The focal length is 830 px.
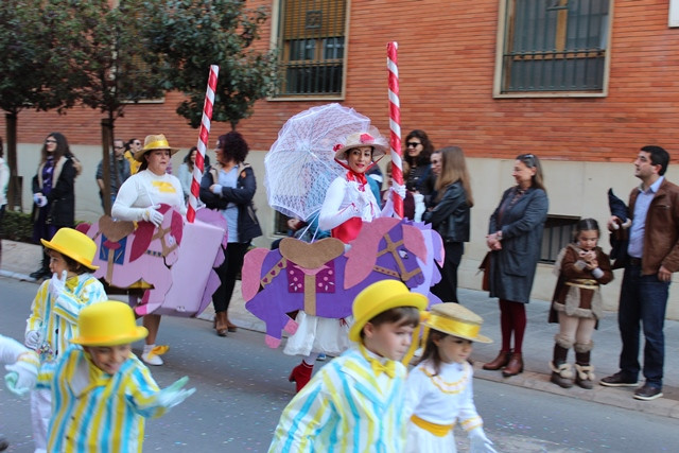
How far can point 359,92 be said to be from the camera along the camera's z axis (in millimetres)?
13047

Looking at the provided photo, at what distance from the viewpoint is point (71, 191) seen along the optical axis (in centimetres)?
1069

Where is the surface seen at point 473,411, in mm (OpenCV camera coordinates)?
(594, 817, 3676)

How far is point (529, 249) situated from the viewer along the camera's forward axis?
7234mm

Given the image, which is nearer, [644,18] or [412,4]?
[644,18]

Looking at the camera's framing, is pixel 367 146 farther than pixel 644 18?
No

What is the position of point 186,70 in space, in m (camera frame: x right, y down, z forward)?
(-2.10, -2.14, 11.39)

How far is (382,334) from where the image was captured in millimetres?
3020

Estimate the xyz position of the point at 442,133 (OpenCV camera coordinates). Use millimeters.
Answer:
(1494, -1348, 12000)

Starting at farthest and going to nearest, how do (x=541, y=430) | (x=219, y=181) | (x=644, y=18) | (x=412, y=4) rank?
(x=412, y=4) > (x=644, y=18) > (x=219, y=181) > (x=541, y=430)

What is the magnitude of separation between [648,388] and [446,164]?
263cm

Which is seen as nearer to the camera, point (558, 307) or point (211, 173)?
point (558, 307)

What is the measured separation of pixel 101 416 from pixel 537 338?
6.21m

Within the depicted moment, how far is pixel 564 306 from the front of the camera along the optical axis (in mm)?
6887

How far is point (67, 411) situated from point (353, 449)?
1.18 m

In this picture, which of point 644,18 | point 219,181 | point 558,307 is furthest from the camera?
point 644,18

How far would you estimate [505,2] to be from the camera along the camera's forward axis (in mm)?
11492

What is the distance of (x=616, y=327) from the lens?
9.38m

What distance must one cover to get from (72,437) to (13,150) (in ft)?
41.8

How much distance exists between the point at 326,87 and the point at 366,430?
1116cm

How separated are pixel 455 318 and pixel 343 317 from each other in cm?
215

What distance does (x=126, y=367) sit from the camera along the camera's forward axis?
324 cm

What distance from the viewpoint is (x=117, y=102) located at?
13.1m
